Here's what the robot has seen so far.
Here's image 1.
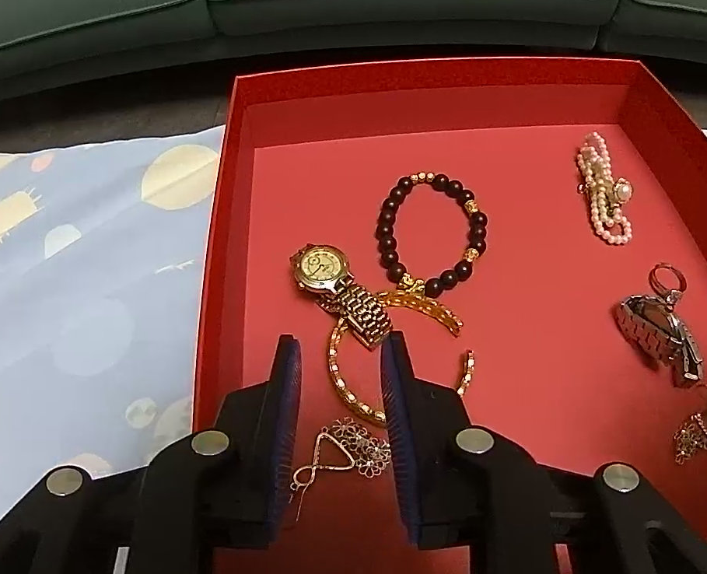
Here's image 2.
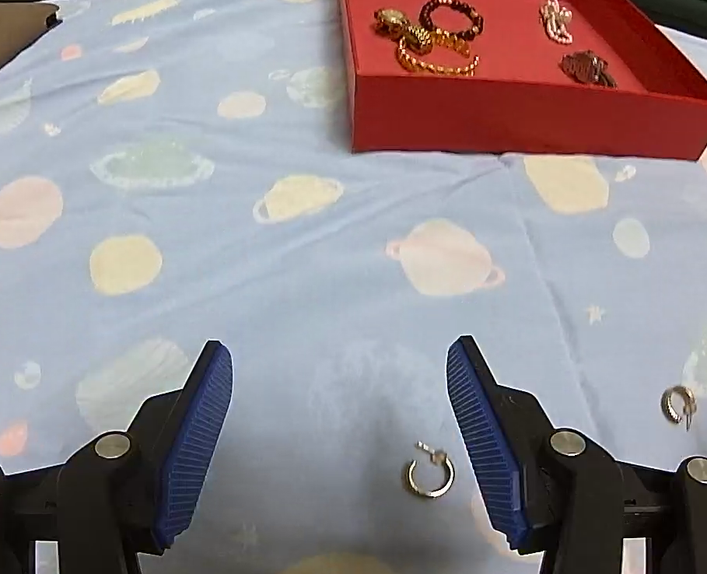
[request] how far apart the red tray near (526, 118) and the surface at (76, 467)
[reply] 24.2cm
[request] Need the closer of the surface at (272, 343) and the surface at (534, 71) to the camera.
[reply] the surface at (272, 343)
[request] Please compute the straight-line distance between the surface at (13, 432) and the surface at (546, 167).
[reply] 28.8cm
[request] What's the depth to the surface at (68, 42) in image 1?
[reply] 64.8cm
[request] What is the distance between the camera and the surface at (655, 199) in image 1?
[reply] 23.0cm
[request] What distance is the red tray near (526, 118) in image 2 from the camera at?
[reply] 22.9cm
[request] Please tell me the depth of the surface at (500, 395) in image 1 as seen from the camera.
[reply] 17.9cm
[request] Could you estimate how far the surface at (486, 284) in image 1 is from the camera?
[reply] 20.8cm
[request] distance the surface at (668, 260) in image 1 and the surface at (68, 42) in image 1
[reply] 88.3cm
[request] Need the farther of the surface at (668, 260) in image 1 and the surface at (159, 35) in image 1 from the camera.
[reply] the surface at (159, 35) in image 1
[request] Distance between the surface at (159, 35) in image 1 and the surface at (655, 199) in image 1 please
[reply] 75.7cm
